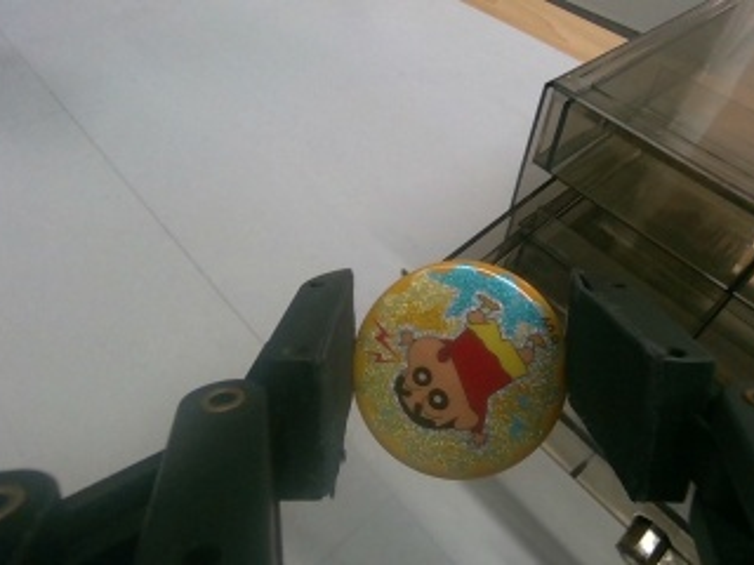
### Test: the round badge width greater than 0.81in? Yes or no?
yes

